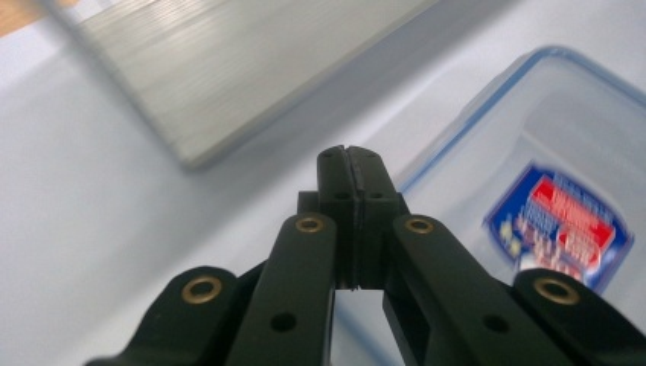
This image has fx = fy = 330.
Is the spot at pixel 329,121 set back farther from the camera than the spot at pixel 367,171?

Yes.

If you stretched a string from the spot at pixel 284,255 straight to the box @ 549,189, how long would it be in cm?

Around 22.4 cm, point to point.

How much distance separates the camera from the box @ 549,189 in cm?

Roughly 22.4 cm from the viewpoint.

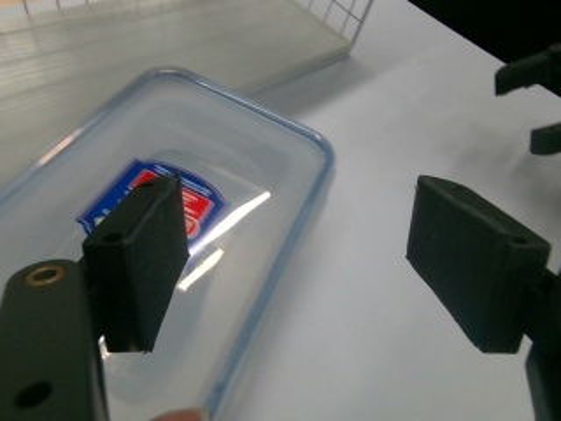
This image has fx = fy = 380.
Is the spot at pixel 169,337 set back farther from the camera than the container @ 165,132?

No.

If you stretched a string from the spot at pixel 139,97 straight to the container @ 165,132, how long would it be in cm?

Around 4.2 cm, point to point.

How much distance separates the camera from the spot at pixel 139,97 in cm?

Roughly 30.0 cm from the viewpoint.

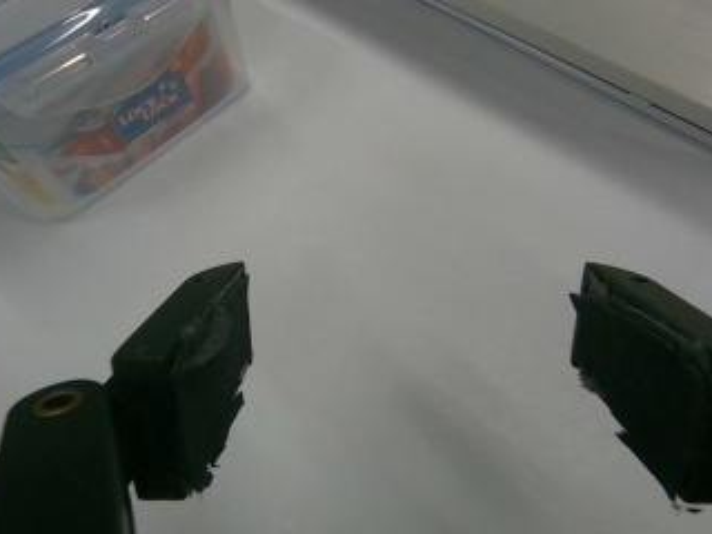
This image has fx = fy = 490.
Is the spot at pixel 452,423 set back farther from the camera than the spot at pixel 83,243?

No.

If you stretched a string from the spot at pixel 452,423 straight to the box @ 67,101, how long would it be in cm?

Around 17.3 cm, point to point.

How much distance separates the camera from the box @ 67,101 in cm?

Roughly 17.4 cm from the viewpoint.

